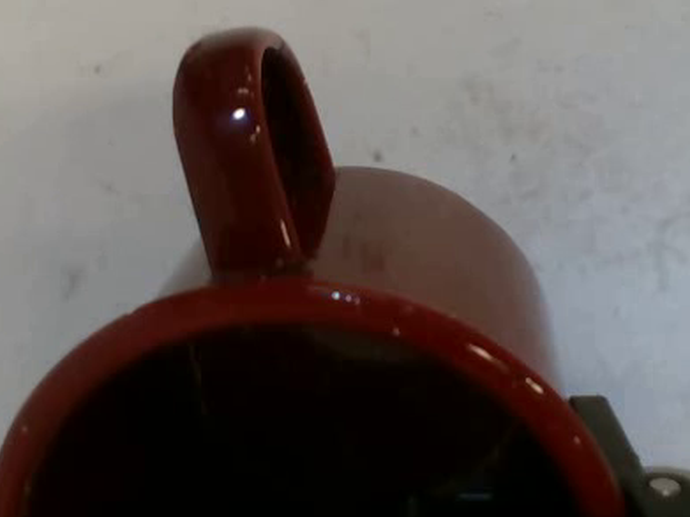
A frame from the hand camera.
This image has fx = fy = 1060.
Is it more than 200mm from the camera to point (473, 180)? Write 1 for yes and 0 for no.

1

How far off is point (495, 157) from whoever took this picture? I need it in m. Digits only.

0.281

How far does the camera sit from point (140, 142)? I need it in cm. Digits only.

30.2

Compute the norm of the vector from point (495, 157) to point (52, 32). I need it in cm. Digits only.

13.5

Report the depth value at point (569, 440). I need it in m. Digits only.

0.131

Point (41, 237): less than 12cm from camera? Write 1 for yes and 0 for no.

0

